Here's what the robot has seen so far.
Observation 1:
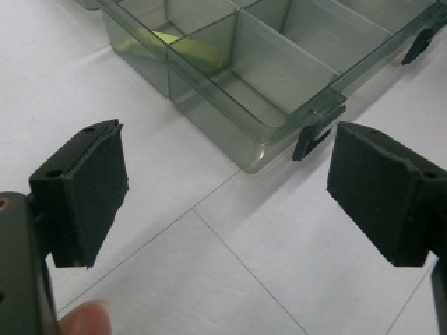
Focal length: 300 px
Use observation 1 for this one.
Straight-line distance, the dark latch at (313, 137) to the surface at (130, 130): 9.4 centimetres.
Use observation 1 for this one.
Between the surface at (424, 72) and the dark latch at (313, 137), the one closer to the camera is the dark latch at (313, 137).
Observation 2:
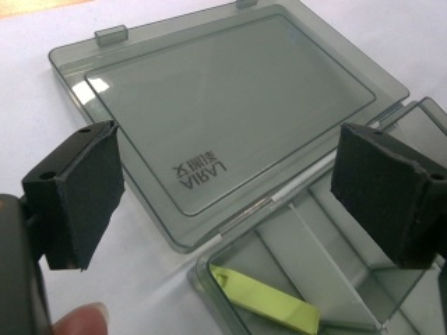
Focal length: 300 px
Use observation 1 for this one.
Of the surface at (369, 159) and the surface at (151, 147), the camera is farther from the surface at (151, 147).
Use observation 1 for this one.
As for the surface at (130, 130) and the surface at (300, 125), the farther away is the surface at (130, 130).
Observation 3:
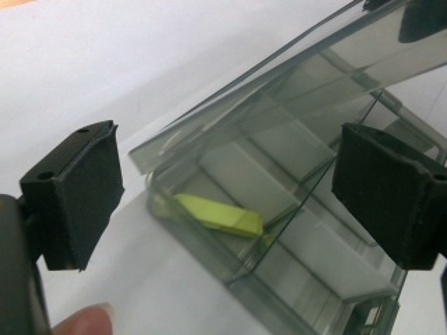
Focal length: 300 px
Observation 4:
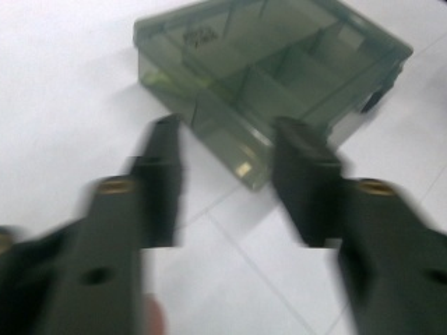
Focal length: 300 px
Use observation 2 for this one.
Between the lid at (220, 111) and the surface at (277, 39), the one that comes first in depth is the lid at (220, 111).
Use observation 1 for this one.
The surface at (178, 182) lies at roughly 14.9 centimetres from the camera.
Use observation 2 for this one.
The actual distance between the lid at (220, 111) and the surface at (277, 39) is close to 9.3 centimetres.
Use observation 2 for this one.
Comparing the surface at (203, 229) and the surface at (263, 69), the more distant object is the surface at (263, 69).
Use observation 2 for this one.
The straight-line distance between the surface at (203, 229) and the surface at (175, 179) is 3.2 centimetres.
